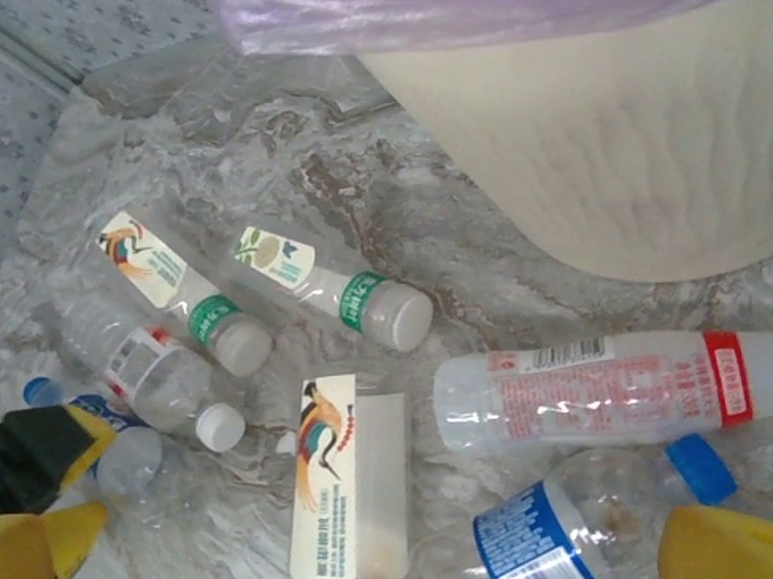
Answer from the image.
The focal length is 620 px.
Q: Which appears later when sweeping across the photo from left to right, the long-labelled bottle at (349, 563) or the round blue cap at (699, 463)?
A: the round blue cap
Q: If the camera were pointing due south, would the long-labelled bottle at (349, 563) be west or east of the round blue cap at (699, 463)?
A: east
